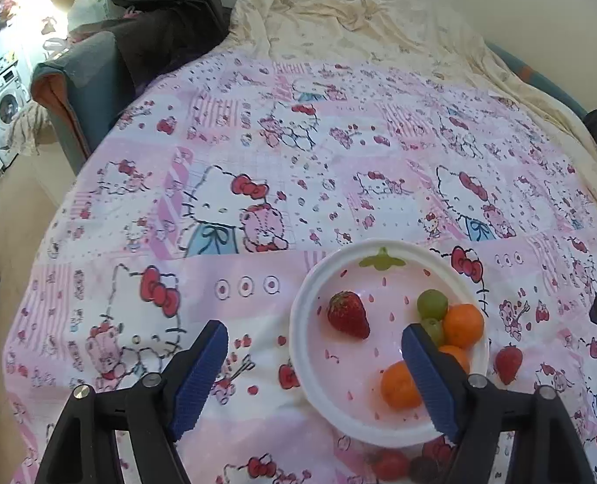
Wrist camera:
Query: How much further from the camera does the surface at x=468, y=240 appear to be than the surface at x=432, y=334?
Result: roughly 0.071 m
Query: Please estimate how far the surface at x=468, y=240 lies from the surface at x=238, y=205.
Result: roughly 0.271 m
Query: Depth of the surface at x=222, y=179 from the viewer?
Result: roughly 0.307 m
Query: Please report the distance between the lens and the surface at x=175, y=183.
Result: roughly 0.280 m
